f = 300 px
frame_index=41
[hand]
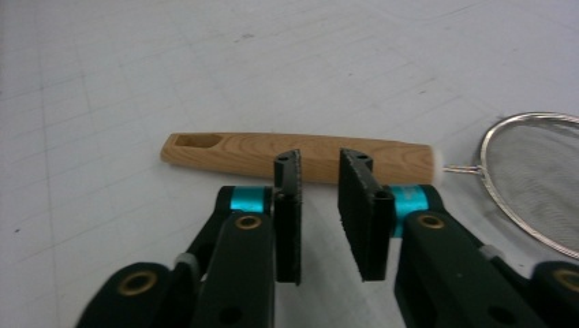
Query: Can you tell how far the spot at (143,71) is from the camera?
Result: Roughly 19.3 centimetres
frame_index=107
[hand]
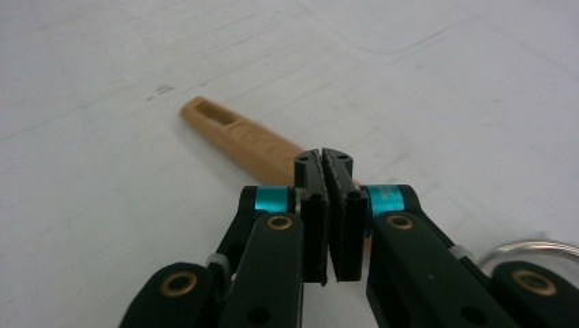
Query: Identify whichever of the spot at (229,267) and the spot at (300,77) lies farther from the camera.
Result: The spot at (300,77)
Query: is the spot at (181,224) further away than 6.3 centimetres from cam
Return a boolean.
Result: True
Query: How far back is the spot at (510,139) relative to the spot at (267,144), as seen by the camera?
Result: Roughly 3.5 centimetres
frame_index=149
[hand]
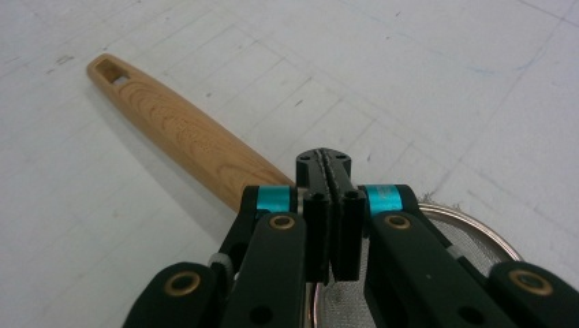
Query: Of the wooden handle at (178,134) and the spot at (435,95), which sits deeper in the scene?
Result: The spot at (435,95)
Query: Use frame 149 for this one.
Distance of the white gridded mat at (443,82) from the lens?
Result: Roughly 15.0 centimetres
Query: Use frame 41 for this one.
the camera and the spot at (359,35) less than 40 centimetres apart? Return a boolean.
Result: True
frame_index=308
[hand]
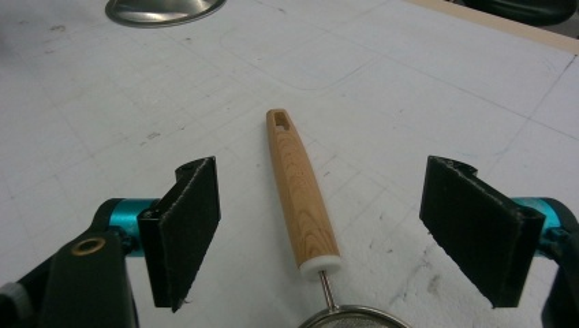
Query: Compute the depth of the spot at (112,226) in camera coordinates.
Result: Roughly 7.2 centimetres
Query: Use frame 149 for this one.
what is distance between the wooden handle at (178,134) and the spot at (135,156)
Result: Roughly 2.4 centimetres
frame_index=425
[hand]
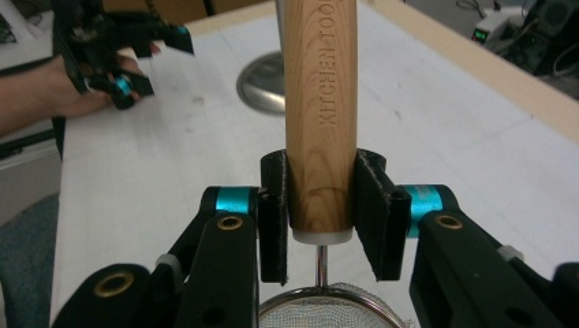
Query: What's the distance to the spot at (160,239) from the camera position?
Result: Roughly 27.1 centimetres
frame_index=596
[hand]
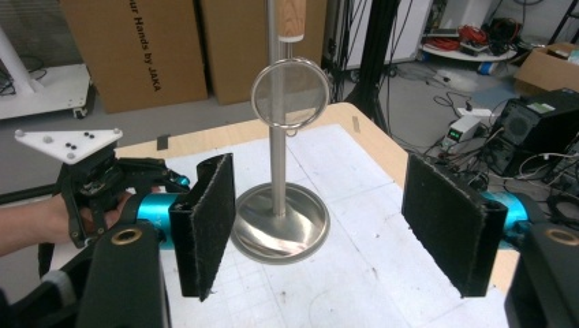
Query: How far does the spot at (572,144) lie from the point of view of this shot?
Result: Roughly 136.3 centimetres
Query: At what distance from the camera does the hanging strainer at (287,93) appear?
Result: Roughly 26.5 centimetres
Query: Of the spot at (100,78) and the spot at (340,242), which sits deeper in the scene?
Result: The spot at (100,78)
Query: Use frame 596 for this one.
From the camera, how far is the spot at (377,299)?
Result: Roughly 34.8 centimetres
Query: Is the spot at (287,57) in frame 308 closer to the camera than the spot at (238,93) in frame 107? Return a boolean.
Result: False
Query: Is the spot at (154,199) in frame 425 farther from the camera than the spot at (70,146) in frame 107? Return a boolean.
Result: True
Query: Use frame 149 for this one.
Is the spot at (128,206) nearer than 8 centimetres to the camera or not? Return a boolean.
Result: False
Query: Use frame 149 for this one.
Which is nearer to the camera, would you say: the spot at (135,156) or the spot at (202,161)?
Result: The spot at (202,161)
